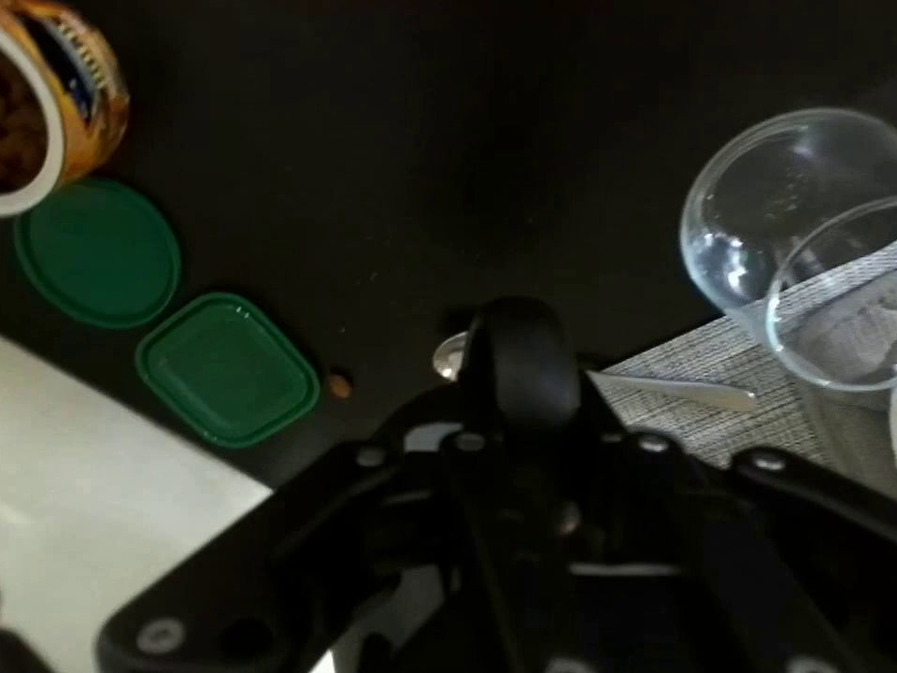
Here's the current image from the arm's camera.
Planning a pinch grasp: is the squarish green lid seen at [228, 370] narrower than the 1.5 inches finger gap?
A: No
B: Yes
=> A
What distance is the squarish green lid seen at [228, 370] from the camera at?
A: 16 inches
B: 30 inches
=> A
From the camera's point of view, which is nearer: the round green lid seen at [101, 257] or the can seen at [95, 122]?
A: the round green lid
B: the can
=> B
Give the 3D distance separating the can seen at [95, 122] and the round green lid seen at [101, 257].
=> 4 inches.
